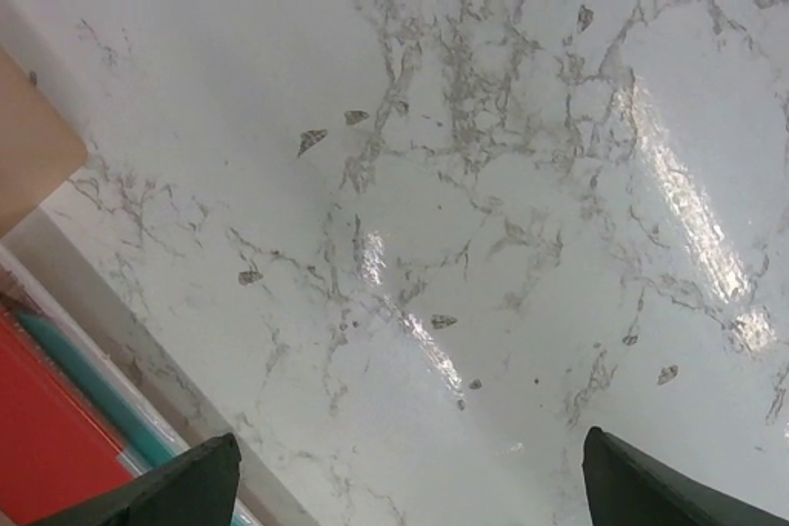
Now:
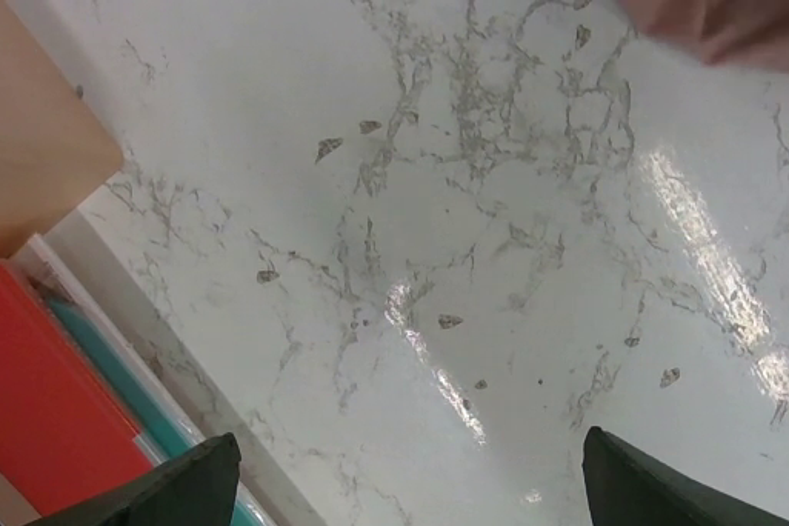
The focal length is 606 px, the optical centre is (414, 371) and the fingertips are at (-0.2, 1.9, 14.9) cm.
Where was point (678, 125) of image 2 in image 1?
[684, 115]
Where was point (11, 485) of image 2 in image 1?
out of view
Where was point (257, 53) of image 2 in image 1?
[230, 35]
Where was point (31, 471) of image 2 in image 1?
[7, 485]
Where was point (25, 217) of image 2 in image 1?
out of view
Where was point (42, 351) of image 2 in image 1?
[11, 368]
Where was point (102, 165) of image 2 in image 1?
[63, 161]
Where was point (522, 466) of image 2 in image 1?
[517, 464]
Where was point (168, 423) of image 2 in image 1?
[149, 433]
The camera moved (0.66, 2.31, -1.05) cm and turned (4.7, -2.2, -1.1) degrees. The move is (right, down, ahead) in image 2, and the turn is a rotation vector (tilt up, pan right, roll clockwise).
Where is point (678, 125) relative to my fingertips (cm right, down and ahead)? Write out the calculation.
Match in image 1: (684, 115)
Lens distortion: small
Without the rotation = (684, 115) rotated by (-4.7, 2.2, 1.1) degrees = (708, 173)
Parallax in y = 173 - 125 = 48 px
Pixels from centre = 173 - 371 = -198 px
Depth = (focal length * move down - pixels from centre * move ahead) / parallax = (606 * 2.31 - (-198) * (-1.05)) / 48 = (1399.86 - 207.9) / 48 = 1191.96 / 48 = 24.8 cm
Right of the camera: about 10.9 cm
Down from the camera: about -10.2 cm
From the fingertips = (right, down, depth) - fingertips = (10.9, -10.2, 24.8) - (-0.2, 1.9, 14.9) = (11.1, -12.1, 9.9) cm
Would closing now pinch that exact spot? no
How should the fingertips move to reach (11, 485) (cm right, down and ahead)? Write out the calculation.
Match in image 1: out of view, so can't triangulate
Depth by eye: about 27.4 cm
Right of the camera: about -18.5 cm
Down from the camera: about 5.2 cm
From the fingertips = (right, down, depth) - fingertips = (-18.5, 5.2, 27.4) - (-0.2, 1.9, 14.9) = (-18.3, 3.3, 12.5) cm
Would closing now pinch that exact spot? no
